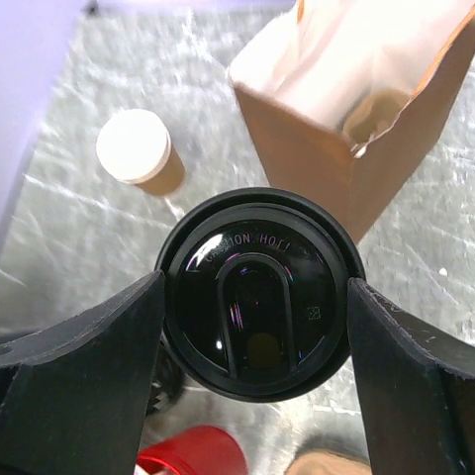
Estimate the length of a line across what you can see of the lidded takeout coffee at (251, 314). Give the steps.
Physical size ≈ 8.2 cm
Endpoints: (236, 398), (274, 189)
Apparent size = √((274 - 236)² + (398 - 189)²) = 212 px
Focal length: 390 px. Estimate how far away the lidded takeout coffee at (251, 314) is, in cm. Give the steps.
Depth = focal length · physical size / apparent size = 390 · 8.2 / 212 = 15.1 cm
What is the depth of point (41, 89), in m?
0.645
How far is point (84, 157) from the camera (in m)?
0.608
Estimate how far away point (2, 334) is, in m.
0.541
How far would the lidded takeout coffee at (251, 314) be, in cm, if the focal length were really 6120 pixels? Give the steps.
Depth = focal length · physical size / apparent size = 6120 · 8.2 / 212 = 236.7 cm
